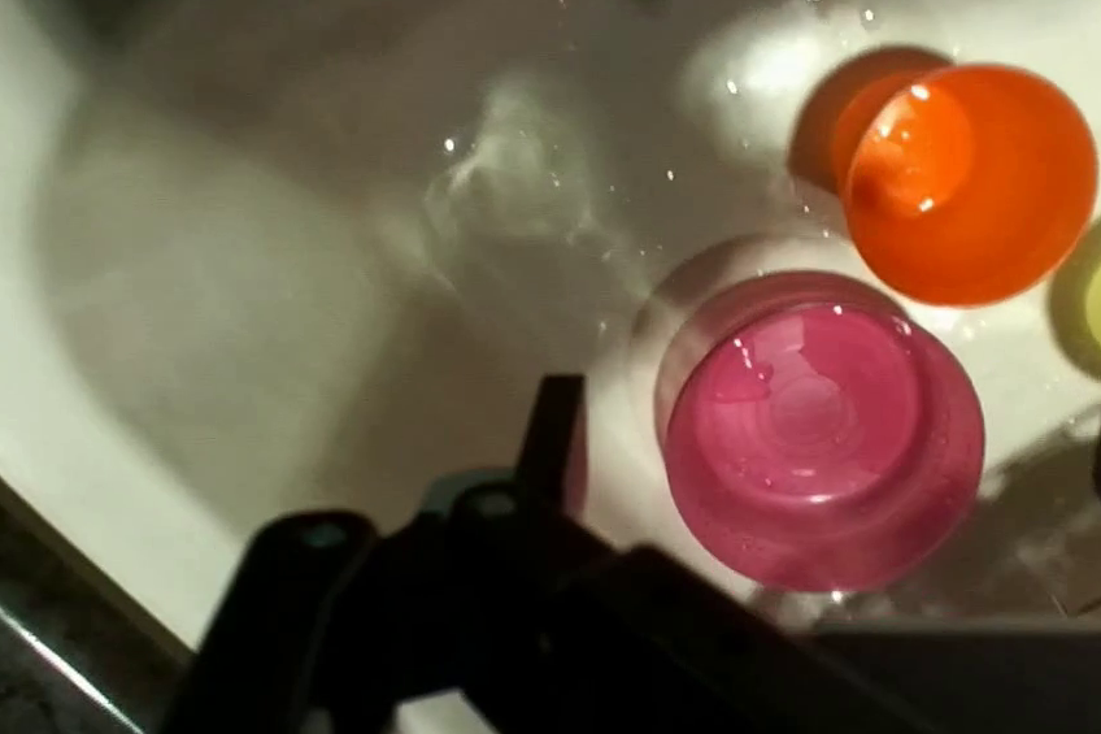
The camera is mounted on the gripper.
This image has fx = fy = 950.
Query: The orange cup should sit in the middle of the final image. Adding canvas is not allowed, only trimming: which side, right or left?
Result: left
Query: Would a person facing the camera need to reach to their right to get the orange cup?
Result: no
